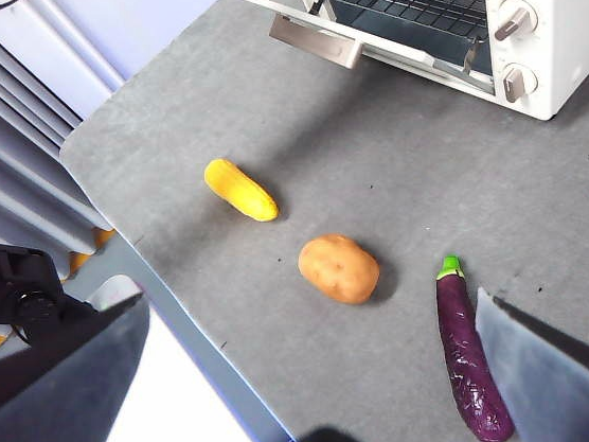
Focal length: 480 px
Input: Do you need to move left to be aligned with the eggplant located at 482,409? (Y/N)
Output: N
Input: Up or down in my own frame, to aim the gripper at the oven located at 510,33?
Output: up
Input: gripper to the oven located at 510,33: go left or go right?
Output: right
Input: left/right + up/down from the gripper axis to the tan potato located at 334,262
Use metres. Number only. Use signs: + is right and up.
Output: (0.015, -0.144)
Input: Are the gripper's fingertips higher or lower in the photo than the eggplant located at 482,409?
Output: higher
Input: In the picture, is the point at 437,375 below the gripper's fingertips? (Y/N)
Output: Y
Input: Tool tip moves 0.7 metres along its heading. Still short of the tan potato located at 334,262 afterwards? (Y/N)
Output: N
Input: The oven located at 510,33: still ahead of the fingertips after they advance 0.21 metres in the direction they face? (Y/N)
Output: Y
